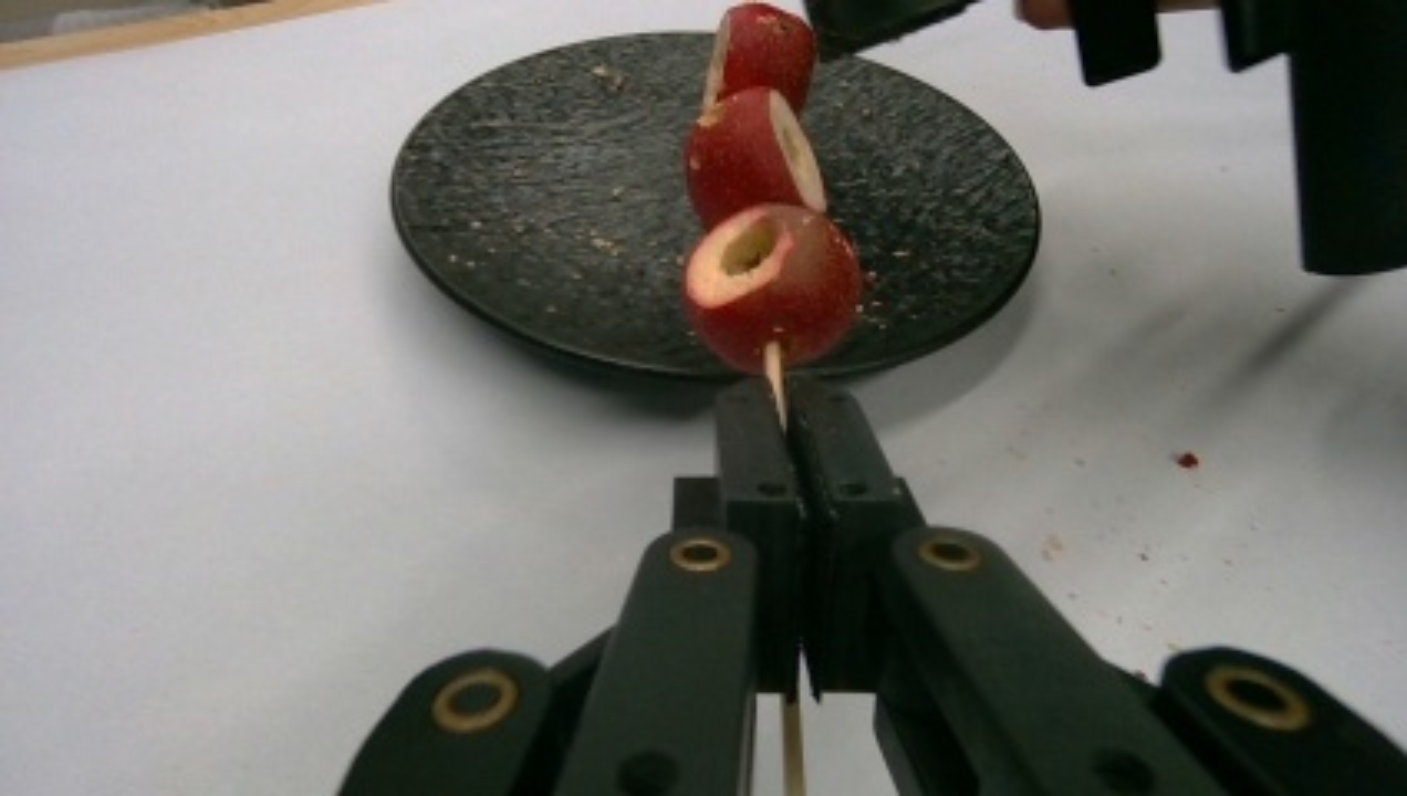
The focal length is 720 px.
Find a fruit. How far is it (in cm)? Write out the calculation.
Position in the image: (774, 276)
Edges: (712, 347), (832, 227)
Apparent size = √((832 - 712)² + (347 - 227)²) = 170 px
True size ≈ 2.8 cm
Depth = focal length × true size / apparent size = 720 × 2.8 / 170 = 11.9 cm
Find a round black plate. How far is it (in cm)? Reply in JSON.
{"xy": [539, 200], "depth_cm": 23.6}
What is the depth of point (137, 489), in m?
0.168
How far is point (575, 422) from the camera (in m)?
0.189
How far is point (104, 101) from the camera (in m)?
0.289
